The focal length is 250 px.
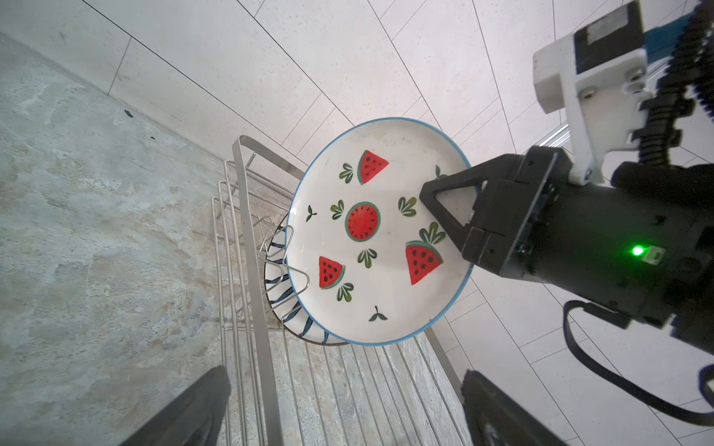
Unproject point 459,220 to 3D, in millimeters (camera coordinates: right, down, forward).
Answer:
(91, -13, 198)

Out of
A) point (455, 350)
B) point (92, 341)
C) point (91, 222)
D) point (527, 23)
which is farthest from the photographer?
point (455, 350)

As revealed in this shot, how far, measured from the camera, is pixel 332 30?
38.6cm

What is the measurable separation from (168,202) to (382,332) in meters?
0.287

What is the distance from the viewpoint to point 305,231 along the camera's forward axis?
0.292 m

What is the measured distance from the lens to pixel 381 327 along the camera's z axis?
21.7 cm

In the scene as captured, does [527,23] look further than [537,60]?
Yes

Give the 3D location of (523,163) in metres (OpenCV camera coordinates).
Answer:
(0.092, -0.036, 0.127)

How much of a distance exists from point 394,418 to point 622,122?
0.404 metres

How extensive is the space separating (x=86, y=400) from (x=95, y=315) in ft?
0.188

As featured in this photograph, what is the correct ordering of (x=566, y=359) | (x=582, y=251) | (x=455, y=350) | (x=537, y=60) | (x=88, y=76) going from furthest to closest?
(x=455, y=350) → (x=566, y=359) → (x=88, y=76) → (x=537, y=60) → (x=582, y=251)

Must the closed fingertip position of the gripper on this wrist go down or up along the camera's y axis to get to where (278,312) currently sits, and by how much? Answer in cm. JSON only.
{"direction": "down", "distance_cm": 3.2}

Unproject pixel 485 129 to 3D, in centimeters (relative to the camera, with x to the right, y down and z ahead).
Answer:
(35.2, -25.2, 61.8)

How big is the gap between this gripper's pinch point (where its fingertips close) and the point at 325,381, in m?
0.259

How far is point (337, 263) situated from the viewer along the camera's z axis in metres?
0.264

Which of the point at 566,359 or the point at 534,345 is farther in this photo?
the point at 534,345

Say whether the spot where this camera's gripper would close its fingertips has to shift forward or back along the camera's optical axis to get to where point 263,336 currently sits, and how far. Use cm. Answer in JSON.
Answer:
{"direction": "forward", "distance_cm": 6.4}

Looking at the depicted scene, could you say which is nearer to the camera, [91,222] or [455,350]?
[91,222]

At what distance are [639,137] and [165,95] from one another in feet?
1.693

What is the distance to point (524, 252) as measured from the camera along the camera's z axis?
0.140 metres

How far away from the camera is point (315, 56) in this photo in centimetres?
40.4

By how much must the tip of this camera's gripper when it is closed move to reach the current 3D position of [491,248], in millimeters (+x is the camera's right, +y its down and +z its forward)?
(81, -45, 40)

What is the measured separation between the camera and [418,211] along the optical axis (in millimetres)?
233

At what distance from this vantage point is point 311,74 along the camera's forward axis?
1.379 ft

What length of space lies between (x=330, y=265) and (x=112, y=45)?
39.2cm

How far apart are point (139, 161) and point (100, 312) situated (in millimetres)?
192

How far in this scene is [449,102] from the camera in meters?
0.534
